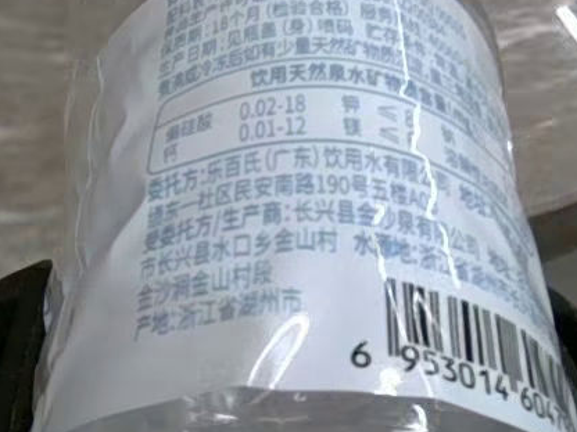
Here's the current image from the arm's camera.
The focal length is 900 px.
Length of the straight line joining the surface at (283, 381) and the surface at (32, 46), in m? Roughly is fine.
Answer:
0.32 meters
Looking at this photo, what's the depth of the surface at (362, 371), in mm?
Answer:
82 millimeters
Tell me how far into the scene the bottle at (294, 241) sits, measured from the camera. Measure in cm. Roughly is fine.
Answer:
9 centimeters
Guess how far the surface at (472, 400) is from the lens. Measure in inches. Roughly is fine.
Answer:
3 inches
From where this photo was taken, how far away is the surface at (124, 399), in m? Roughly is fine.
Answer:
0.08 meters
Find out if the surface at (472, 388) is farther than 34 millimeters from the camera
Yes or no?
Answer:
yes
